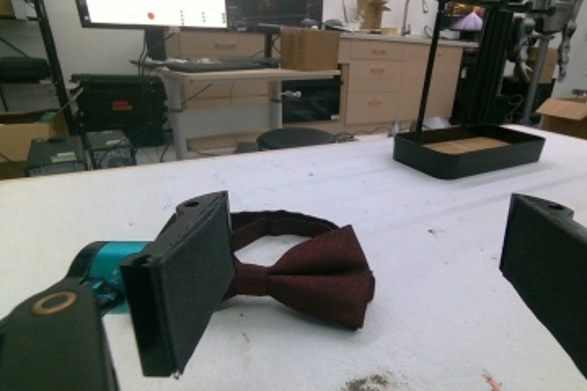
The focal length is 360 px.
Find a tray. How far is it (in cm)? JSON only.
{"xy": [419, 150], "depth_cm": 40.5}
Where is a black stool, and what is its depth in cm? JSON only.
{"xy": [282, 137], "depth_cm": 136.6}
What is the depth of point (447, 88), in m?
3.385
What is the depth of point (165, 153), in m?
2.302
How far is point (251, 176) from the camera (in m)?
0.372
